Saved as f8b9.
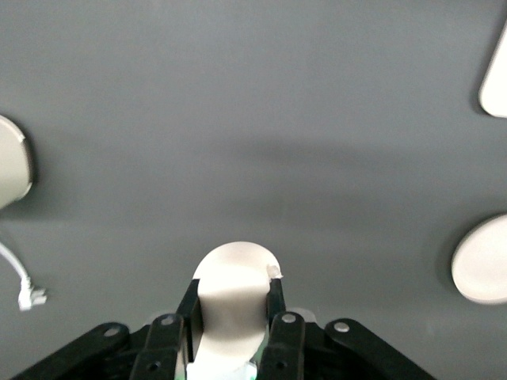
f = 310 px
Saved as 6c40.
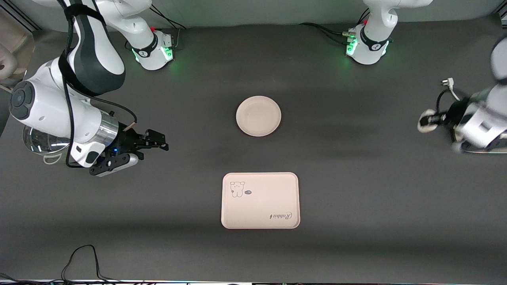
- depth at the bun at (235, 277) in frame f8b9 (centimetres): 14
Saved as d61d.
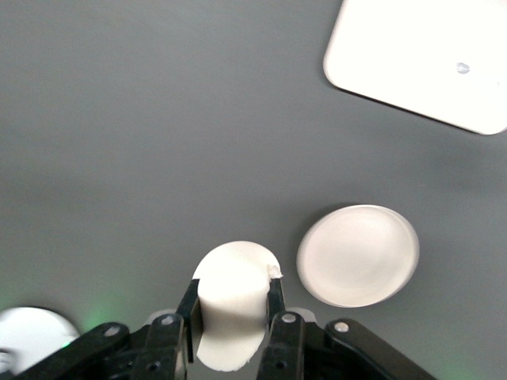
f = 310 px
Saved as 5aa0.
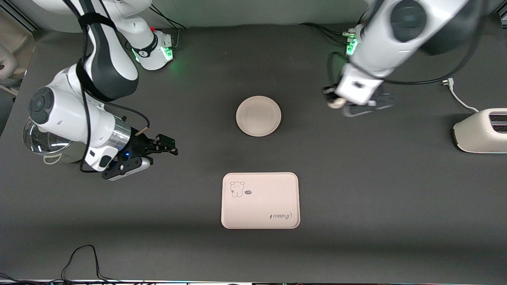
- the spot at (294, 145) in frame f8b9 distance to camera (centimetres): 48
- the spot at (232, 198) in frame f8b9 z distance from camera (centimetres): 52
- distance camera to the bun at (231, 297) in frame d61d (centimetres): 14
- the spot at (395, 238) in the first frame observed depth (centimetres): 56
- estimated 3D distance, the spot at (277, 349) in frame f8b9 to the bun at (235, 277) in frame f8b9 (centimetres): 5
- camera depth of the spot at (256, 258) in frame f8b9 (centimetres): 16
